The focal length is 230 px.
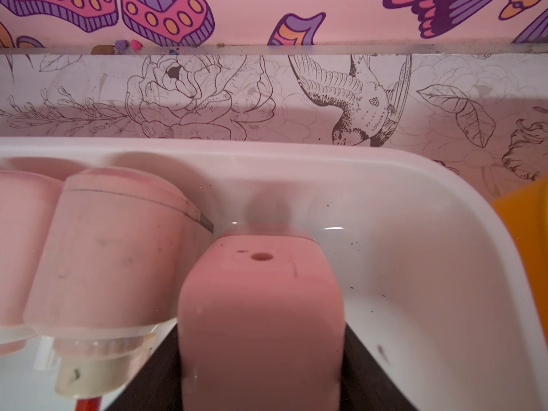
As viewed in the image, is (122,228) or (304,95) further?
(304,95)

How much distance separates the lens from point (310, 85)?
212mm

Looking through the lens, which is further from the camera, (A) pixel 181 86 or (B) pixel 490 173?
(A) pixel 181 86

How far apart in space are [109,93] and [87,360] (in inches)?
8.75

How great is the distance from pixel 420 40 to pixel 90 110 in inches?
13.07

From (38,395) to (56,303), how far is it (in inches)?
5.45

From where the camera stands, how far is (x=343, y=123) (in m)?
0.20

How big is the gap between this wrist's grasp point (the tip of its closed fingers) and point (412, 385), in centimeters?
11.5

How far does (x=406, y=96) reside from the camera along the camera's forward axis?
8.19 inches

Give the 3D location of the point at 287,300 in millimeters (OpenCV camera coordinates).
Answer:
(4, 25, 65)

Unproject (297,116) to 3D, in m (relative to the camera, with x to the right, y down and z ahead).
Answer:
(0.020, -0.073, 0.204)

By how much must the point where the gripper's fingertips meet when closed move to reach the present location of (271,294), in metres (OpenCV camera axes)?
(0.005, -0.026, -0.031)

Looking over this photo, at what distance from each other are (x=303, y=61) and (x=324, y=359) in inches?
8.98

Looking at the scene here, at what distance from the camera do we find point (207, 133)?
199 millimetres

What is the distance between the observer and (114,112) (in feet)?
0.68

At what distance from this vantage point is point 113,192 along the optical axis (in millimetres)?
87

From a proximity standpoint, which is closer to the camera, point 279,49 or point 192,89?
point 192,89

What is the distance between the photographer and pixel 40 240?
9.8cm

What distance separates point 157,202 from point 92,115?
0.18 metres

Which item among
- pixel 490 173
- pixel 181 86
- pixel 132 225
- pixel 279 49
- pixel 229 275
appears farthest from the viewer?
pixel 279 49

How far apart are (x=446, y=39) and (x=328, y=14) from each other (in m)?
0.12

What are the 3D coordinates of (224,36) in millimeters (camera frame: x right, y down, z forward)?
(-53, -167, 240)

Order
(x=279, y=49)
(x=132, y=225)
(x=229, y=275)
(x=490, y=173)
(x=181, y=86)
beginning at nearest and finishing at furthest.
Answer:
(x=229, y=275) < (x=132, y=225) < (x=490, y=173) < (x=181, y=86) < (x=279, y=49)

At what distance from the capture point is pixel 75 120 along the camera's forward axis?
0.20 metres

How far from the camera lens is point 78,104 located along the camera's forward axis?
0.21 meters

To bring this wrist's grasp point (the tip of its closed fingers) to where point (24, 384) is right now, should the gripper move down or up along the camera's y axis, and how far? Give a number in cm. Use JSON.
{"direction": "down", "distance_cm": 6.4}

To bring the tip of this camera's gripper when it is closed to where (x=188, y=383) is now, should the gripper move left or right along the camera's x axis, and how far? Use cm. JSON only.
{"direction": "left", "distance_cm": 2.0}
